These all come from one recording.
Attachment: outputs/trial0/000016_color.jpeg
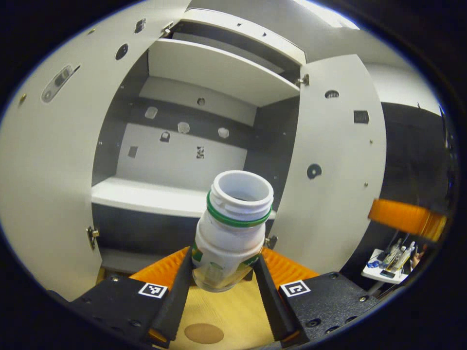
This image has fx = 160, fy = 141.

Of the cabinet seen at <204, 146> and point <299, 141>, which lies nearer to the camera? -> Point <299, 141>
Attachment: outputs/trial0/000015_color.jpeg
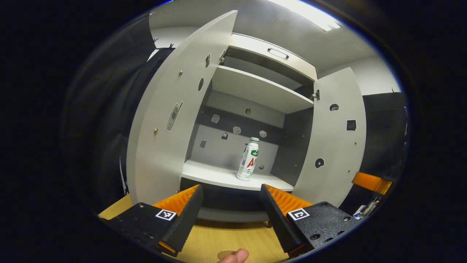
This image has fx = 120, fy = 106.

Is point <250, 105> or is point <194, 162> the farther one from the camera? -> Point <250, 105>
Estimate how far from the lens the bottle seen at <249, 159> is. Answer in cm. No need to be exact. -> Approximately 45 cm
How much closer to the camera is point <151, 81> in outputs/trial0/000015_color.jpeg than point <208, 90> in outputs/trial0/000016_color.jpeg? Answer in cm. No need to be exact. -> 42 cm
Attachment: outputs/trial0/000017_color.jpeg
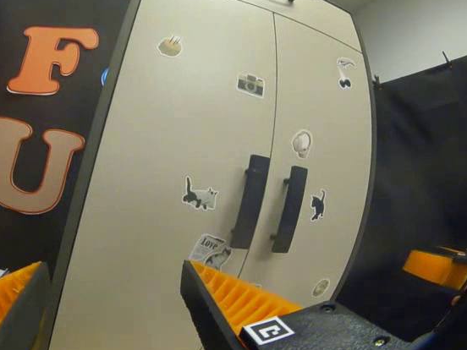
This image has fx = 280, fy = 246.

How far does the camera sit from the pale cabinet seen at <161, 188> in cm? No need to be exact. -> Approximately 37 cm
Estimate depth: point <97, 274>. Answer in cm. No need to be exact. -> Approximately 33 cm
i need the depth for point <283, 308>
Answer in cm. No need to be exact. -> Approximately 11 cm
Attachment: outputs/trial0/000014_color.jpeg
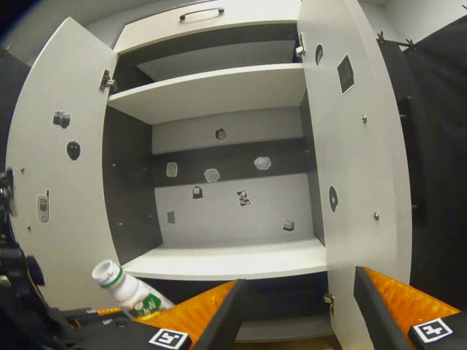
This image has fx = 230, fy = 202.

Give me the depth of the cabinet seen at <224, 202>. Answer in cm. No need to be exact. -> Approximately 83 cm
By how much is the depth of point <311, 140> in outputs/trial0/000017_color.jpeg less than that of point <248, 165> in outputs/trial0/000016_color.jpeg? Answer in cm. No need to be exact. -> 15 cm
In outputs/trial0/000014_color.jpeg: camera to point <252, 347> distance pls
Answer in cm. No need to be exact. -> Approximately 56 cm
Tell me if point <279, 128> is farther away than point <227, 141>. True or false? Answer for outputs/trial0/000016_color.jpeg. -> False
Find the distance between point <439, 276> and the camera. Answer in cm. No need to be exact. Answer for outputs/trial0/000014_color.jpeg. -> Approximately 71 cm
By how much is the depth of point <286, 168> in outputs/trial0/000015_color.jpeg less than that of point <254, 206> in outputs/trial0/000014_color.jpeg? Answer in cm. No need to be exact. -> 26 cm
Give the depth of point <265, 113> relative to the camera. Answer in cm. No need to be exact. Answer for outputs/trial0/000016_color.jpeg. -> Approximately 58 cm
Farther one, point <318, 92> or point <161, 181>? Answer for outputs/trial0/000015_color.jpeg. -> Point <318, 92>
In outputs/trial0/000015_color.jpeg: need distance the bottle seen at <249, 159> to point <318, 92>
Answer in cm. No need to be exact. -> Approximately 48 cm
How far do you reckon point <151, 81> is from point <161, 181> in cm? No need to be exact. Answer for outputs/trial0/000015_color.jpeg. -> Approximately 19 cm
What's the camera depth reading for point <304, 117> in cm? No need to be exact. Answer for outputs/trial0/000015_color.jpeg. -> Approximately 51 cm
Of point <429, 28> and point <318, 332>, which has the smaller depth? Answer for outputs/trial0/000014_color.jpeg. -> Point <318, 332>
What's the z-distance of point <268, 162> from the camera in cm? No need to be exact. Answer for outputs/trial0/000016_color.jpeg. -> Approximately 53 cm
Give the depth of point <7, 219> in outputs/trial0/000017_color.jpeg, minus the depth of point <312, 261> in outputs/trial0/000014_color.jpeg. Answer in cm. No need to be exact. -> 11 cm
